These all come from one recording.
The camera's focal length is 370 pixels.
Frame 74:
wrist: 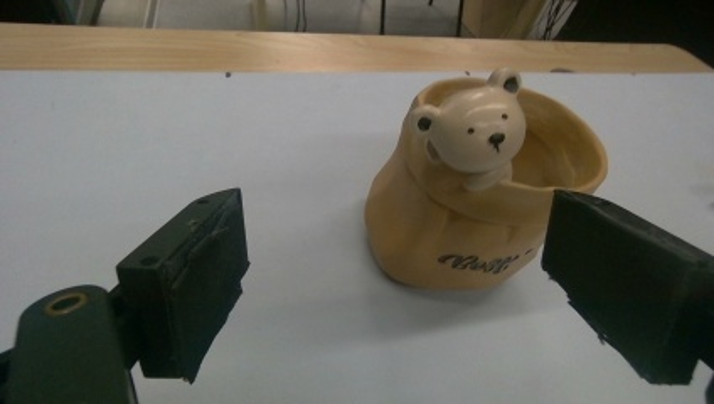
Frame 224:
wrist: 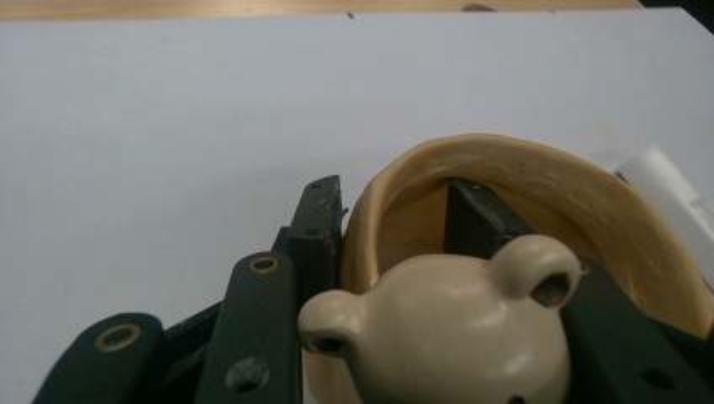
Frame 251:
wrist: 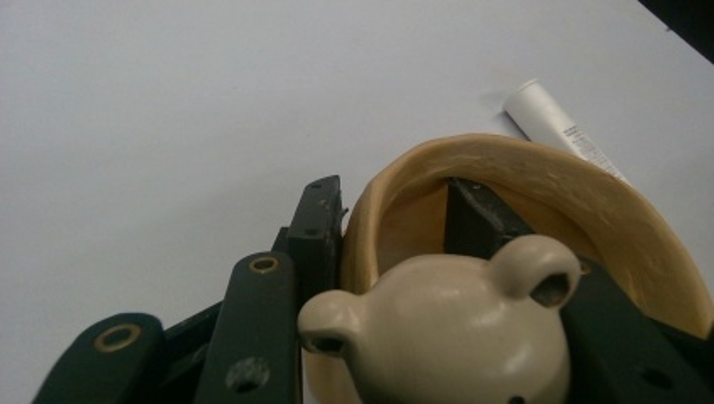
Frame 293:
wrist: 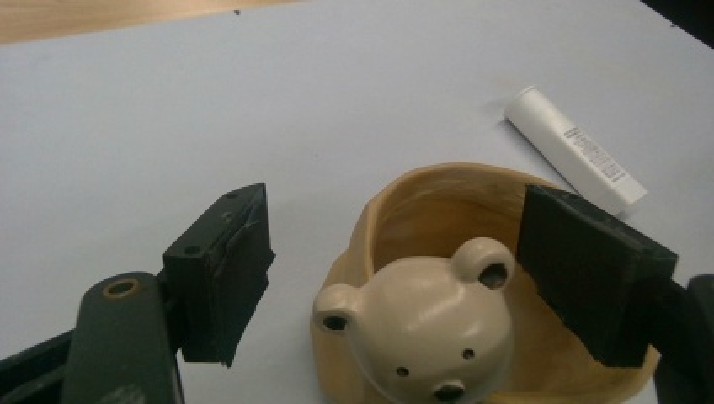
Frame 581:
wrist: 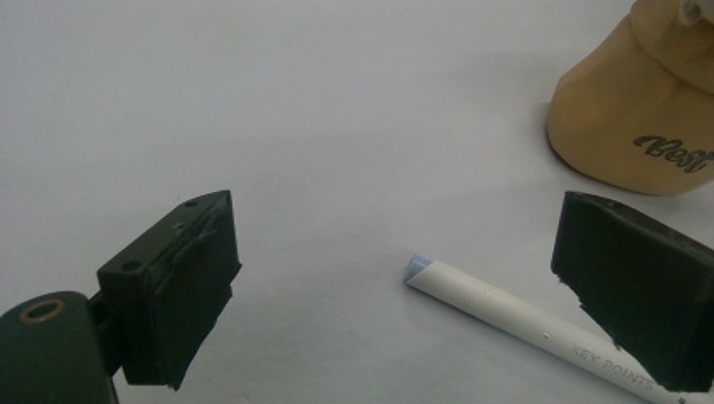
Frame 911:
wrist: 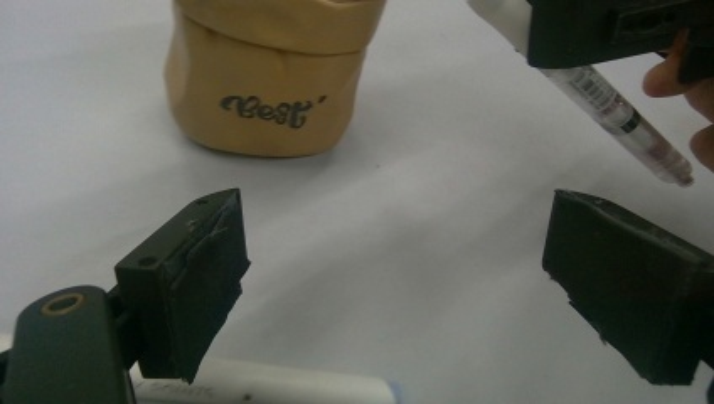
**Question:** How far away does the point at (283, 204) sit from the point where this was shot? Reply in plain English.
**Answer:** 160 millimetres, roughly.

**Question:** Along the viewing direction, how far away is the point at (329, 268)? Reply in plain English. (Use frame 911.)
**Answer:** 148 millimetres from the camera.

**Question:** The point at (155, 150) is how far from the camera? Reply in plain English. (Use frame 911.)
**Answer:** That's 158 millimetres.

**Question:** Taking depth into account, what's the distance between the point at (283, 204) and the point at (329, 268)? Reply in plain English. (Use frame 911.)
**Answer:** I'd say 35 millimetres.

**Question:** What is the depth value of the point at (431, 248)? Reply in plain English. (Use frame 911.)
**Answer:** It's 167 millimetres away.

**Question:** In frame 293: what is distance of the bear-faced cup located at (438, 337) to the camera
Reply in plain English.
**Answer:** I'd say 56 millimetres.

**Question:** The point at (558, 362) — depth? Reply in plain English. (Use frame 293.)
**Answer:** 103 millimetres from the camera.

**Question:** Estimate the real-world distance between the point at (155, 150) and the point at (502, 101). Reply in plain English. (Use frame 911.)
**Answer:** They're about 216 millimetres apart.

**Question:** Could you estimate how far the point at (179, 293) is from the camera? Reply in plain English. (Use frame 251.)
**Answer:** The depth is 139 millimetres.

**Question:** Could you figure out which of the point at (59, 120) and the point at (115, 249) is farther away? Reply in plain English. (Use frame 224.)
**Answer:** The point at (59, 120), I'd say.

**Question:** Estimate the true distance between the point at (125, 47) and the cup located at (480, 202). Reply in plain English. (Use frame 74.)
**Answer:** Roughly 323 millimetres.

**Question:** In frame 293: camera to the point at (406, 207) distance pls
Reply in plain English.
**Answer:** 116 millimetres, roughly.

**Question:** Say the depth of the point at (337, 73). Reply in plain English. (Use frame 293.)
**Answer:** That's 247 millimetres.

